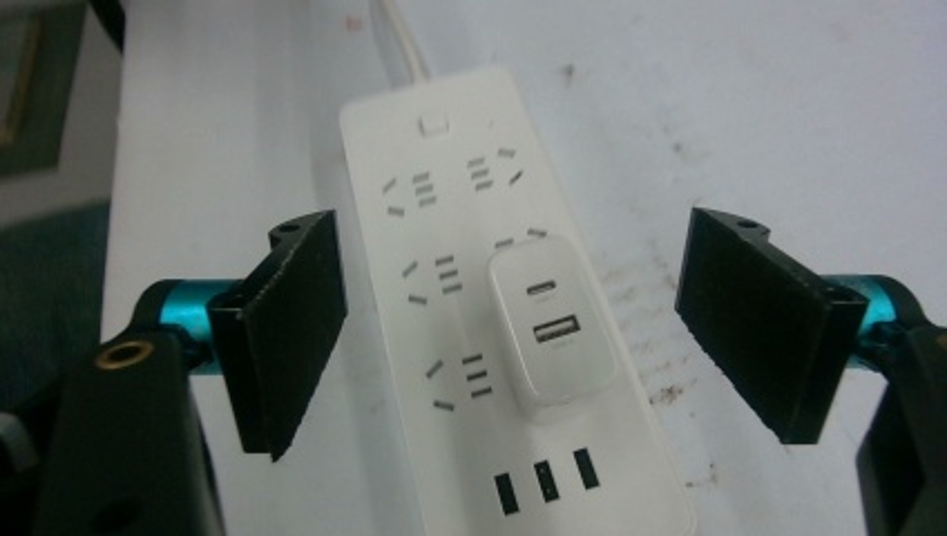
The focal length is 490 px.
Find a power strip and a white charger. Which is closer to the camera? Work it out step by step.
Power strip: pixel (454, 184), depth: about 21.2 cm
White charger: pixel (561, 345), depth: about 17.6 cm
Comparison: 17.6 < 21.2
Closer to the camera: white charger
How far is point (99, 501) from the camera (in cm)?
4.8
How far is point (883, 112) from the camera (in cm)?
24.5
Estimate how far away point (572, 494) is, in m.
0.158
